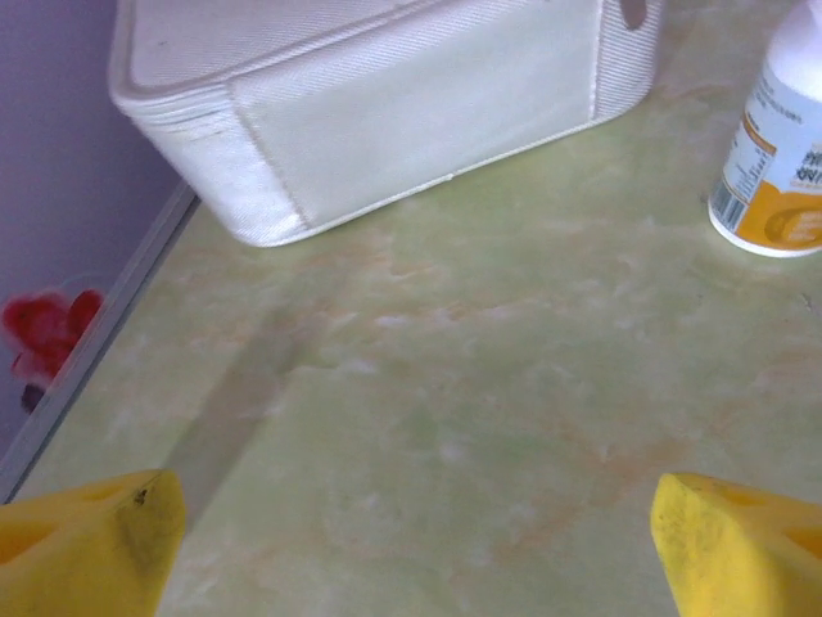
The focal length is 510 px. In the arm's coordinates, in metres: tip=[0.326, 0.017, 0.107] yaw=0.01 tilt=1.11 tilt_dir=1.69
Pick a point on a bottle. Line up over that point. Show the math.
Bottle: at (766, 198)
Spot straight below the gripper: (478, 547)
Gap right in the image ≈ 0.115 m
Gap up in the image ≈ 0.108 m
Image right, in the arm's axes = (cos(yaw), sin(yaw)) = (cos(0.01), sin(0.01)) = (1.000, 0.010)
Image up, in the arm's axes = (-sin(yaw), cos(yaw)) = (-0.010, 1.000)
Move = gap right × image right + gap up × image up = 0.115 × (1.000, 0.010) + 0.108 × (-0.010, 1.000) = (0.114, 0.109) m
New position = tip + move = (0.326, 0.017) + (0.114, 0.109) = (0.440, 0.126) m
Length of the move = √(0.114² + 0.109²) = 0.158 m
Lined up before the move (within 0.02 m)? 0.158 ≥ 0.02, so no
